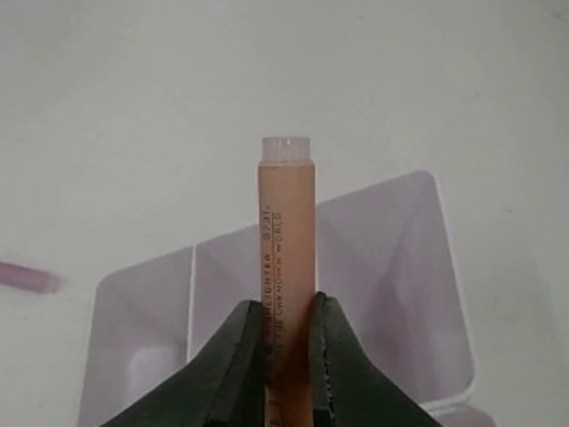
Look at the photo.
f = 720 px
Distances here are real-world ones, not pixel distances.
Report the point-to-point distance between the spot at pixel (207,178) and the spot at pixel (292,295). 311mm.
How far into the scene is the spot at pixel (292,295), counting from the camera? 143mm.
How distant is the spot at pixel (347,38) from the spot at pixel (71,9)? 213mm.
In terms of distance to the camera, which is greater: the spot at pixel (44,295) or the spot at pixel (455,371)? The spot at pixel (44,295).
Taking the spot at pixel (207,178) as the closer one, how much farther is the spot at pixel (187,17)? 98mm.
What distance separates the spot at pixel (44,295) from the spot at pixel (187,17)? 250mm.
Could you estimate how far the spot at pixel (71,9) is from the camera? 556mm.
Can you tell how far the spot at pixel (347,38) is from the camera? 525mm.
